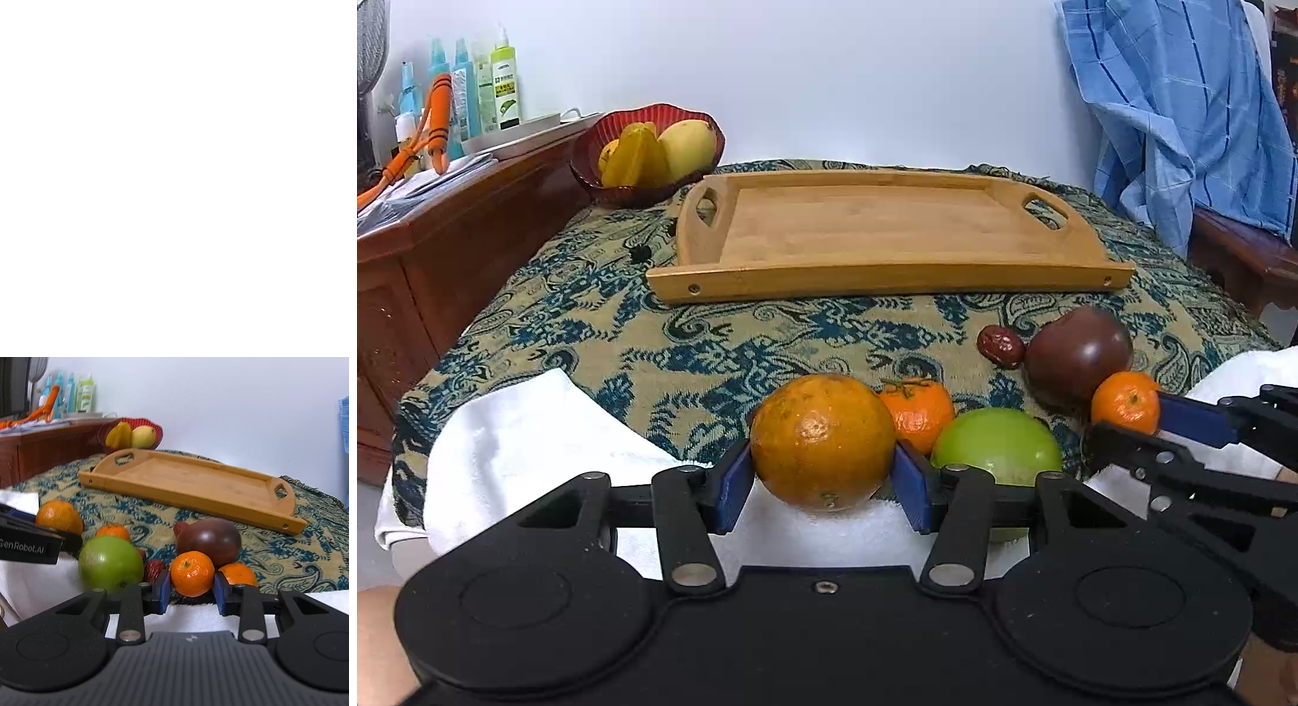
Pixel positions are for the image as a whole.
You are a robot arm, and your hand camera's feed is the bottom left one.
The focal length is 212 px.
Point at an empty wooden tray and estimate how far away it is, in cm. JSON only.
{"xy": [195, 496], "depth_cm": 29.8}
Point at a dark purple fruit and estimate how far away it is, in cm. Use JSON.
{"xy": [209, 542], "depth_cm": 18.6}
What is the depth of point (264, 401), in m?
0.658
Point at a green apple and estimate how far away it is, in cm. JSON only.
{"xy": [110, 563], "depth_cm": 15.4}
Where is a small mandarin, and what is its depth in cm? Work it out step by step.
Location: (192, 573)
Edge pixels: (189, 551), (196, 597)
Apparent size = √((196 - 189)² + (597 - 551)²) = 47 px
True size ≈ 3.2 cm
Depth = focal length · true size / apparent size = 212 · 3.2 / 47 = 14.4 cm
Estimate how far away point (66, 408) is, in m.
0.636
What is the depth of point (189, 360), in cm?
64.8
